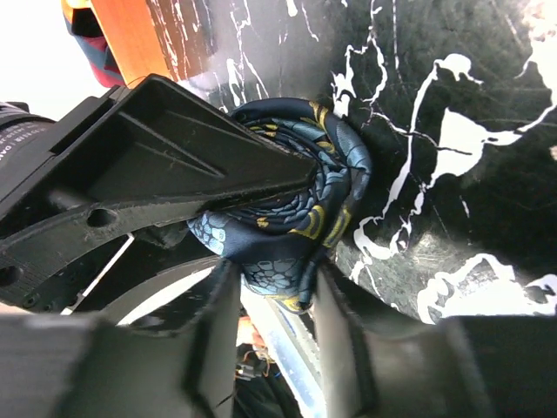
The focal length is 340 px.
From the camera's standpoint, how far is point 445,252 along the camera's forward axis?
11.0 cm

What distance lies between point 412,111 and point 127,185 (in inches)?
3.93

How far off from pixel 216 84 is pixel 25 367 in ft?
0.799

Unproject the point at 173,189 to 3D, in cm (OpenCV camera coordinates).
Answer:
(-4.0, -0.8, 12.4)

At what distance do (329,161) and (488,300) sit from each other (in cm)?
6.9

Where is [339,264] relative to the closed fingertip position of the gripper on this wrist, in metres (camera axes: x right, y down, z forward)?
(0.035, 0.010, 0.046)

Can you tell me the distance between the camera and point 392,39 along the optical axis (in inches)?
3.55

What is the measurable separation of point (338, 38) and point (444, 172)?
2.14 inches

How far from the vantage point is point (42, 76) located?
2.261 ft

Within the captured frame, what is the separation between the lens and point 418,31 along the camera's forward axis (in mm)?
82

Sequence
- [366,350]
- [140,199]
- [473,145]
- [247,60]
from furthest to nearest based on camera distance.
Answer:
[247,60] → [140,199] → [473,145] → [366,350]

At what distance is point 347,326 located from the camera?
7.3cm

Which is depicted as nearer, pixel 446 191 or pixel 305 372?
pixel 446 191

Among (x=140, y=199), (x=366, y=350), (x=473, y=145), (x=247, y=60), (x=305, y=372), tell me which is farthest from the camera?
(x=305, y=372)

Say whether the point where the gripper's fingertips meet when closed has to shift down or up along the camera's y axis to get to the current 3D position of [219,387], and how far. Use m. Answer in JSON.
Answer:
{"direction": "down", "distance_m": 0.028}

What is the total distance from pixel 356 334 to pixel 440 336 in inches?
1.13

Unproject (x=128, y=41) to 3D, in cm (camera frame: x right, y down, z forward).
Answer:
(-15.8, -17.6, 34.6)

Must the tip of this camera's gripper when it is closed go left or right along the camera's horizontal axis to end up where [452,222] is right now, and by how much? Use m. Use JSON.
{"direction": "right", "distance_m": 0.053}

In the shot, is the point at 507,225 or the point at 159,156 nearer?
the point at 507,225

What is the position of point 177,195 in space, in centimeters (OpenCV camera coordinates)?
(-3.8, -0.6, 12.2)

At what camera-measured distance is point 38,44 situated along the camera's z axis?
2.122 ft

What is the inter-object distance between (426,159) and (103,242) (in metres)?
0.113

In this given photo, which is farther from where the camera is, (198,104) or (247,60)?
(247,60)

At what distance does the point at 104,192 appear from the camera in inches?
4.84

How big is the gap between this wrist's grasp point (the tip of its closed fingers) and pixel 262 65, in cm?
9.4

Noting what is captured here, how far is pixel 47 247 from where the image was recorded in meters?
0.112

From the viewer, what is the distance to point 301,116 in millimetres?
136
